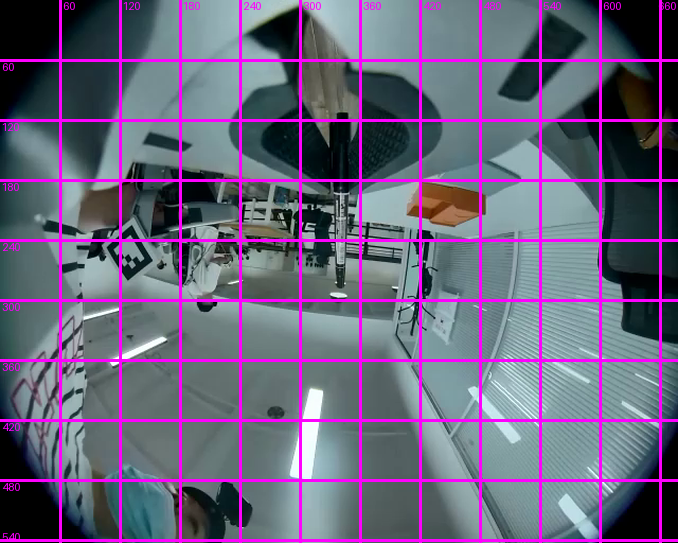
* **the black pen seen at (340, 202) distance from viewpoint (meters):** 0.11
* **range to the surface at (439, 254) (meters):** 1.68
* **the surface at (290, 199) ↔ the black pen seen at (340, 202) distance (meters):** 3.17
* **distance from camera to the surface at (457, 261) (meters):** 1.35
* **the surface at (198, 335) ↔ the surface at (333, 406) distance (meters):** 3.46
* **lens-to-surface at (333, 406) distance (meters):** 2.29
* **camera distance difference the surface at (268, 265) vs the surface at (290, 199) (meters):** 1.85
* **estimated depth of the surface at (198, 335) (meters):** 2.98
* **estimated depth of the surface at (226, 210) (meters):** 0.20
